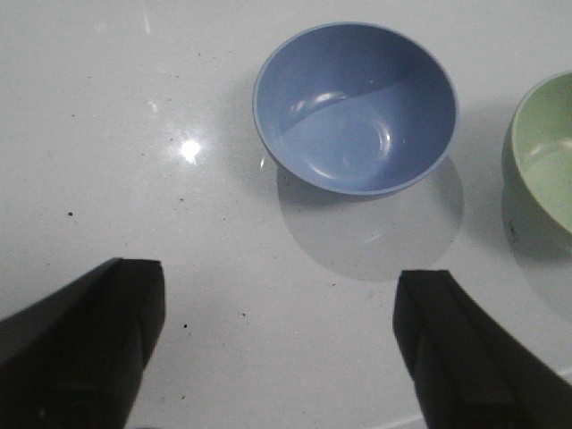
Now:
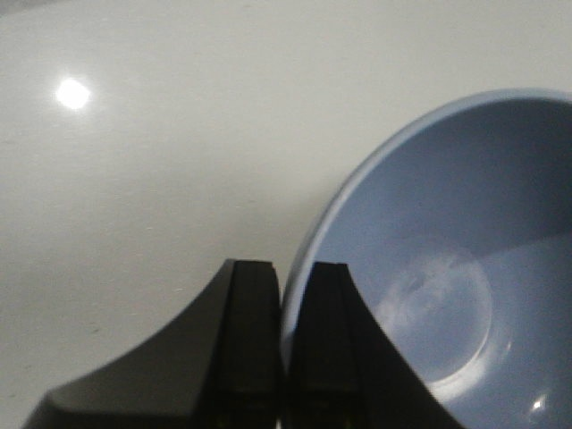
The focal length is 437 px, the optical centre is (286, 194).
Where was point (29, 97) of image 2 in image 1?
[247, 25]
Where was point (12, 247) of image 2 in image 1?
[227, 120]
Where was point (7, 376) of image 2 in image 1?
[216, 207]
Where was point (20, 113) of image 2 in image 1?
[240, 34]
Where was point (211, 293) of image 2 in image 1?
on the gripper
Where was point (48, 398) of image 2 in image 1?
on the gripper
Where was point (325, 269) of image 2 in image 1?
on the gripper
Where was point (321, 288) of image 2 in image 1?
on the gripper
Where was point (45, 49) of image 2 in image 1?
out of view
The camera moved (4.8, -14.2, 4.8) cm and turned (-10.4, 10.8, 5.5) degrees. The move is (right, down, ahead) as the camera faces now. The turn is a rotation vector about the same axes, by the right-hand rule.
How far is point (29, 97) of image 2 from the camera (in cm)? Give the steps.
Match in image 1: (247, 25)
Lens distortion: small
With the camera's turn undone = (247, 25) rotated by (10.4, -10.8, -5.5) degrees = (131, -74)
Parallax in y = -74 − 97 = -171 px
Pixels from centre = -74 − 194 = -268 px
Depth = (focal length × move down − pixels from centre × move ahead) / parallax = (437 × (-14.2) − (-268) × 4.8) / (-171) = (-6205.4 − (-1286.4)) / (-171) = -4919 / (-171) = 28.8 cm
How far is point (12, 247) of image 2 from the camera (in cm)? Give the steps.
Match in image 1: (227, 120)
Lens distortion: small
With the camera's turn undone = (227, 120) rotated by (10.4, -10.8, -5.5) degrees = (123, 40)
Parallax in y = 40 − 247 = -207 px
Pixels from centre = 40 − 194 = -154 px
Depth = (focal length × move down − pixels from centre × move ahead) / parallax = (437 × (-14.2) − (-154) × 4.8) / (-207) = (-6205.4 − (-739.2)) / (-207) = -5466.2 / (-207) = 26.4 cm
